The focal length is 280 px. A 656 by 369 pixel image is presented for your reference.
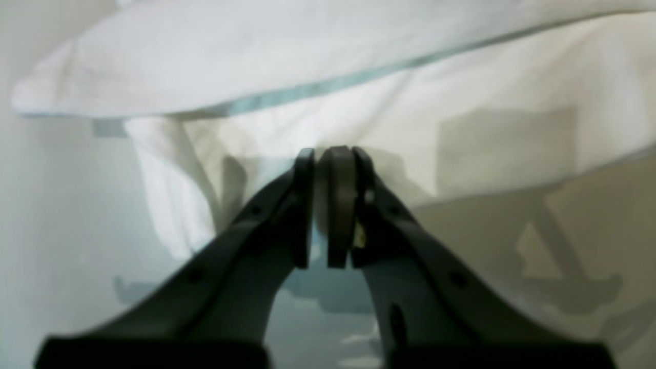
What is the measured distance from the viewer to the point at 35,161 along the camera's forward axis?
13.9 centimetres

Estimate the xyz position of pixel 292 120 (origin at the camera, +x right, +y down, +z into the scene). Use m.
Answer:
(-0.018, -0.029, 0.121)

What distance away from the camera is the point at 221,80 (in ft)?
0.372

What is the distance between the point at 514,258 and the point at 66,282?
237 millimetres

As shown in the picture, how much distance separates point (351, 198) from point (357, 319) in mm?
79

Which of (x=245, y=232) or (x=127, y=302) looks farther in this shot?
(x=127, y=302)

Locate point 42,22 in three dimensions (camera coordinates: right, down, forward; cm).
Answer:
(-13.0, -7.4, 12.1)

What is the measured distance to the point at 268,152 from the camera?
0.403 feet

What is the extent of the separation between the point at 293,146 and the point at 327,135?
0.015 m

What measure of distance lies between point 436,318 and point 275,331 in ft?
0.370

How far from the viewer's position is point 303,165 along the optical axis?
3.94 inches

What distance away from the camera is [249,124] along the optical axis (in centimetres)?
12.2

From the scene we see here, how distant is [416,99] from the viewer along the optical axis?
116 mm

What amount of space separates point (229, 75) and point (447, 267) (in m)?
0.106

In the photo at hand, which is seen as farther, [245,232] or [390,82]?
[390,82]

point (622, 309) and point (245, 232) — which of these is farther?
point (622, 309)

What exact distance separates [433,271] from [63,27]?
0.178m

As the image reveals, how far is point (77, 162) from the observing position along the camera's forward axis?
13.6cm

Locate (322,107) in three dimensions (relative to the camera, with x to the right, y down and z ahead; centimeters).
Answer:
(-0.5, -3.4, 11.9)

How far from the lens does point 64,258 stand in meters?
0.150

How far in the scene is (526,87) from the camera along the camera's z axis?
0.373ft
